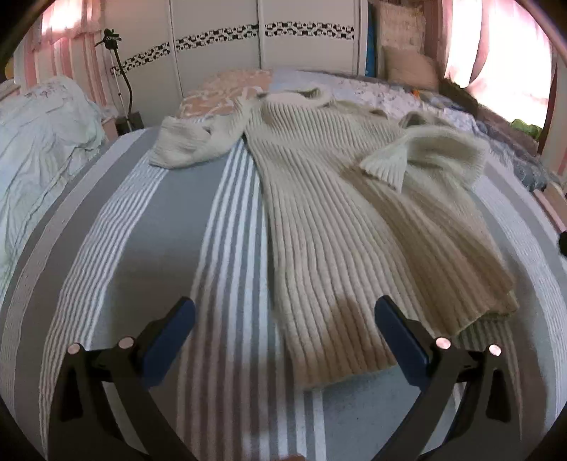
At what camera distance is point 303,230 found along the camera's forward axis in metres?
0.181

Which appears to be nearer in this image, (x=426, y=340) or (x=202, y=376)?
(x=426, y=340)

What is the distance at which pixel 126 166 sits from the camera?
30.7 cm

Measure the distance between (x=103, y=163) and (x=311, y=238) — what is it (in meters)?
0.477

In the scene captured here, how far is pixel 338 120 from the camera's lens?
28.5 cm

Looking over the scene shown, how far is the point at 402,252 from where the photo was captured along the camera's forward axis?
6.13 inches

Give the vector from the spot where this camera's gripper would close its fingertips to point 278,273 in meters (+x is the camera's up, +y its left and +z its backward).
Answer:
(0.006, 0.004, -0.023)

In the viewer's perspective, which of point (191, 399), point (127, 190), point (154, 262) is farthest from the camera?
point (127, 190)

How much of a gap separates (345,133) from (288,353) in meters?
0.287

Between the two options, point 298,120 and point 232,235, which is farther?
point 298,120

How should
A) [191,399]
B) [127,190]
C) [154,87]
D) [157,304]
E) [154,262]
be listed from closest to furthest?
[191,399] → [157,304] → [154,262] → [127,190] → [154,87]

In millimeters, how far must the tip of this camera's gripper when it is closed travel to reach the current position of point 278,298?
16

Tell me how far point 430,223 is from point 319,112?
23.1 cm

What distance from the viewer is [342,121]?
285 millimetres

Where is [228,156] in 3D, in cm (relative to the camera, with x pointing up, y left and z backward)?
(10.8, 7.9, -28.8)

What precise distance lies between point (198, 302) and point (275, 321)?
0.057m

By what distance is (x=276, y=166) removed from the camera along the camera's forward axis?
252 mm

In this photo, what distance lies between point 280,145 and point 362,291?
222 millimetres

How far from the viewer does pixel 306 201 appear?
0.204 meters

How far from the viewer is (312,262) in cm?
15.9

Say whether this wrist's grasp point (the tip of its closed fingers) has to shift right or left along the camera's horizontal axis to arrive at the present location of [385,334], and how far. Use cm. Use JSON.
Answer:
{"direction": "right", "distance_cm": 5.0}

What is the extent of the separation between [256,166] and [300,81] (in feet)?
4.189

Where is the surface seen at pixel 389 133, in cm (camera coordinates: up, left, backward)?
(15.4, -16.3, -28.2)

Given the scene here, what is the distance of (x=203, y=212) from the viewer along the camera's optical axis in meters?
0.210

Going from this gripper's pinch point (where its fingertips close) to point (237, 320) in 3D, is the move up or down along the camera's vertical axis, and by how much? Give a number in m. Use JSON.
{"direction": "down", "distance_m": 0.023}

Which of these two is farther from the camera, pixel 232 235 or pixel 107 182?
pixel 107 182

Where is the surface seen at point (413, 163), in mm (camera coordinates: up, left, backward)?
(93, -173, -244)
